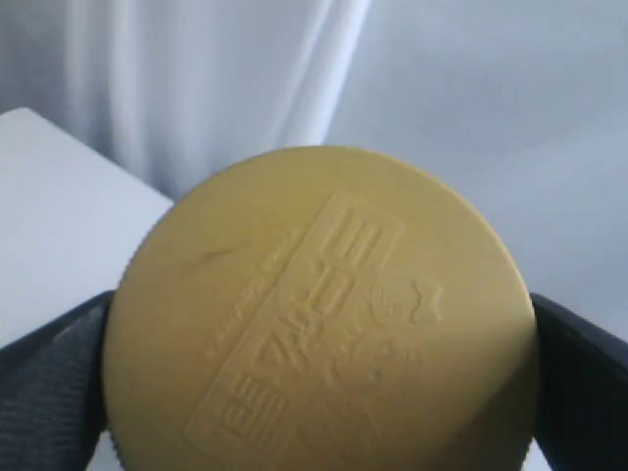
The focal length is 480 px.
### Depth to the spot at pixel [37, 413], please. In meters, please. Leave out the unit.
0.080

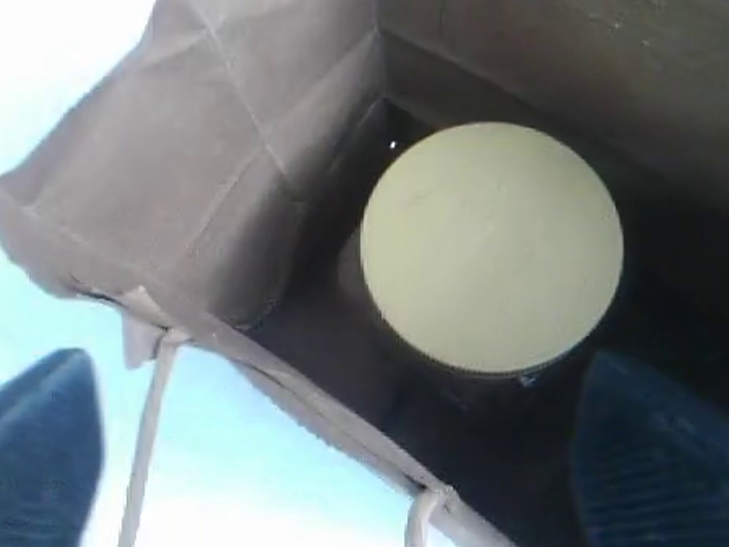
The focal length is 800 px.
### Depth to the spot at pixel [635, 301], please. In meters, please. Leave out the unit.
0.411

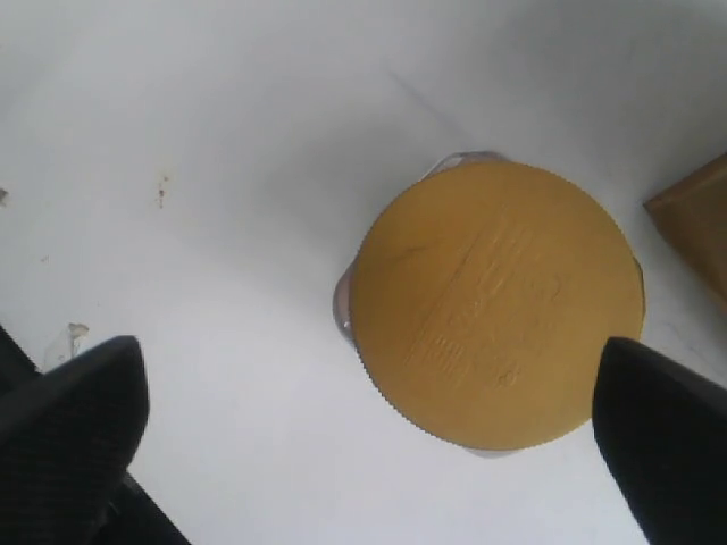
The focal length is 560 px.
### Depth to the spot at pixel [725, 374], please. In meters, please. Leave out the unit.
0.321

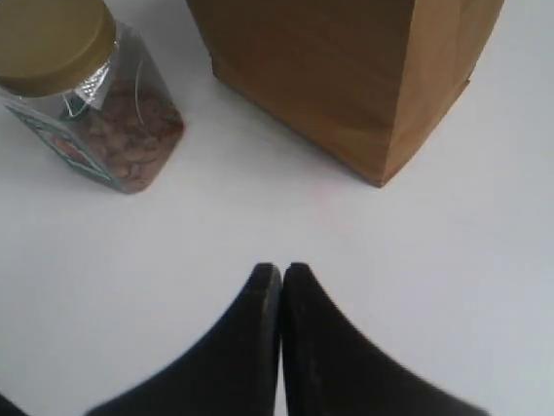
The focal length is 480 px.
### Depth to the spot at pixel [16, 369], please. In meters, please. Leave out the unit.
0.408

